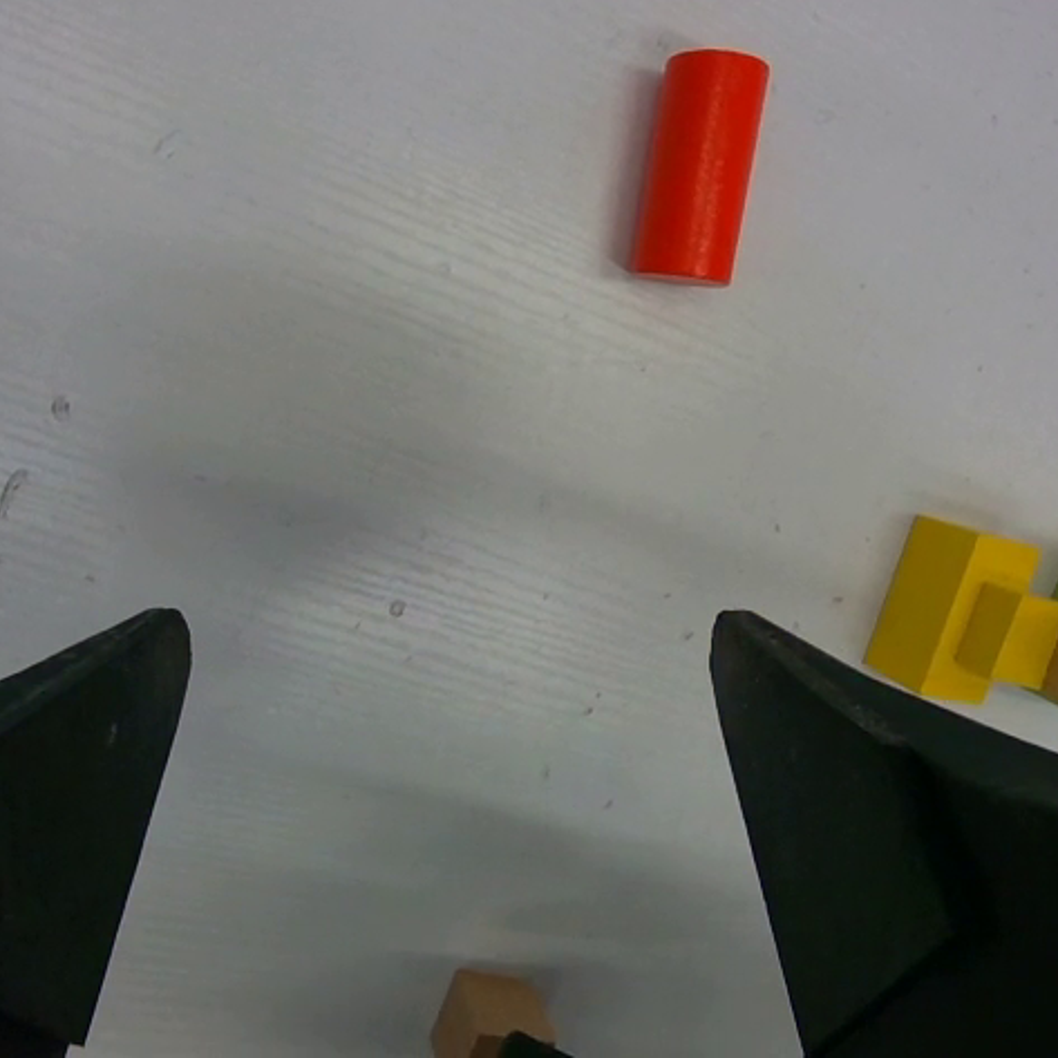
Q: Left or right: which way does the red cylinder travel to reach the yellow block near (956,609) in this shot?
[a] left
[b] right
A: [b] right
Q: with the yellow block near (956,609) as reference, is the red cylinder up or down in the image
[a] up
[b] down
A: [a] up
